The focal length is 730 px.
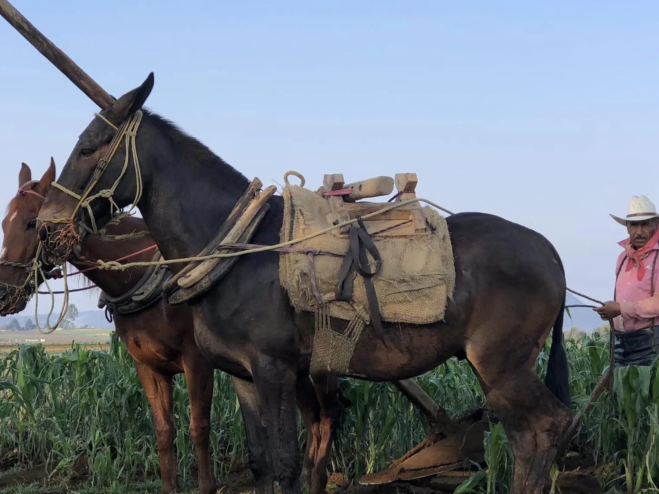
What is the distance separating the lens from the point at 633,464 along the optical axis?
504cm

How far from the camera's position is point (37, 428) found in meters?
7.53

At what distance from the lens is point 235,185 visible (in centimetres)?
458

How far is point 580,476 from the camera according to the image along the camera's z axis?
17.4 ft

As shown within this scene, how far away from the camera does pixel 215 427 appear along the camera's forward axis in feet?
23.6

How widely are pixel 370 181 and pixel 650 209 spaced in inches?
90.8

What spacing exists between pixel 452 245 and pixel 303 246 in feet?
3.09

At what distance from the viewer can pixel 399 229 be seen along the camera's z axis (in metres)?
4.47

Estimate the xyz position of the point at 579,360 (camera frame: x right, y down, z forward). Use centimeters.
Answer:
(257, 117, 756)

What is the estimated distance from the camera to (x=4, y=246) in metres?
5.38

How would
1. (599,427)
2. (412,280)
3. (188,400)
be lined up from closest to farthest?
1. (412,280)
2. (599,427)
3. (188,400)

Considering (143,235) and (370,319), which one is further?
(143,235)

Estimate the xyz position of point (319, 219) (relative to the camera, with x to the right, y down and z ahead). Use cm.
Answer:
(-6, -17, 445)

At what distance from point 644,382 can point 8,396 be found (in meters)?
7.05

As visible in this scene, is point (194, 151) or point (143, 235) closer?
point (194, 151)

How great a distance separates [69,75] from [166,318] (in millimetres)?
1796

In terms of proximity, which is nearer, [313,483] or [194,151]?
[194,151]

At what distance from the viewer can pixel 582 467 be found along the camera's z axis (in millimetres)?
5571

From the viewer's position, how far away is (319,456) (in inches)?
230

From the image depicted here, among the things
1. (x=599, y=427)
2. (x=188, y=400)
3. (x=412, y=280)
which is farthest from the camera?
(x=188, y=400)

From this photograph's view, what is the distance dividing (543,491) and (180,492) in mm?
2807

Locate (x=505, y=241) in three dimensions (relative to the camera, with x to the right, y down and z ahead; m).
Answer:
(1.08, -0.03, 4.50)

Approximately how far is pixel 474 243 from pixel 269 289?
4.25ft
